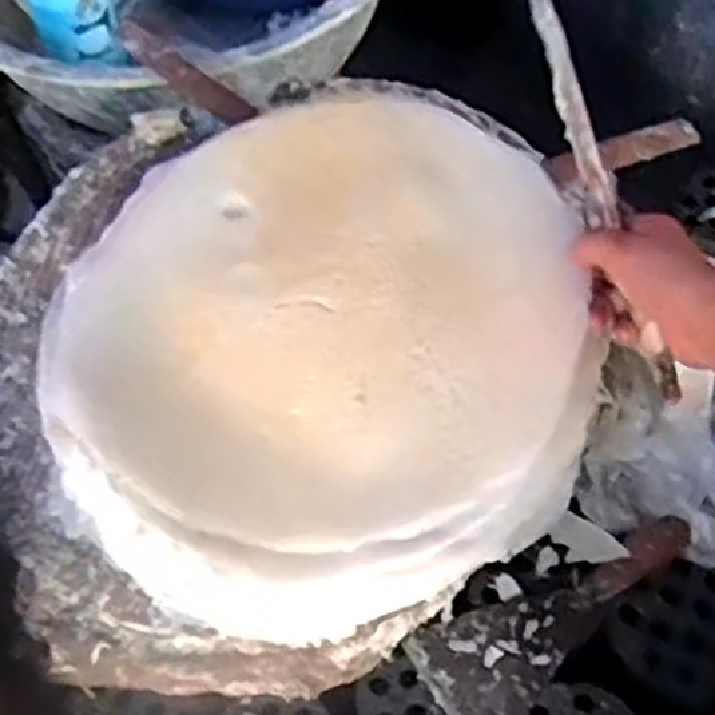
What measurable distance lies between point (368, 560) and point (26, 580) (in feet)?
0.804

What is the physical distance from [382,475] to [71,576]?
208mm

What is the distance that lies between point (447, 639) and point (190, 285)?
0.295 m

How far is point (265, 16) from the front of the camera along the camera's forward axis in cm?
112.7

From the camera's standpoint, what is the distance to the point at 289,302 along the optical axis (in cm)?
64.8

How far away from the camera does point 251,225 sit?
26.73 inches

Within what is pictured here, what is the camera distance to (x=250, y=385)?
62.5cm

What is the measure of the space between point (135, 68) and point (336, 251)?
1.062 feet

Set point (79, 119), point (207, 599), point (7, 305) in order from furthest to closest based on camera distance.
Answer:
point (79, 119)
point (7, 305)
point (207, 599)

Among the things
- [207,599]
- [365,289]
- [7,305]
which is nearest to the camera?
[207,599]

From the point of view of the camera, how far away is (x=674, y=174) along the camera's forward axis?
85.1 centimetres

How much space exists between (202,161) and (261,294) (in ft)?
0.376

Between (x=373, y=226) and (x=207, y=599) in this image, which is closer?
(x=207, y=599)

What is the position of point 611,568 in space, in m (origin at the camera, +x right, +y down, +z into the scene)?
(0.174, 0.145, 0.670)

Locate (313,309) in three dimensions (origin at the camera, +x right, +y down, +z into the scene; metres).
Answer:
(-0.028, -0.031, 0.643)

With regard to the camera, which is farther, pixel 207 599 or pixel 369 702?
pixel 369 702

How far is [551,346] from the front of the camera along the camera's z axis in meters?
0.609

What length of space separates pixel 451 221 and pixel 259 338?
14.9cm

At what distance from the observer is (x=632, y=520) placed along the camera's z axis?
0.692 m

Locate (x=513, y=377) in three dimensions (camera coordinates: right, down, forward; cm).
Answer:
(9.6, 1.2, 60.8)

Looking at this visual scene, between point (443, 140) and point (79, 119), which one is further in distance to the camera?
point (79, 119)

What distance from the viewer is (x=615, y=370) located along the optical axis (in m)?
0.709

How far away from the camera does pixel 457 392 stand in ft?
2.003
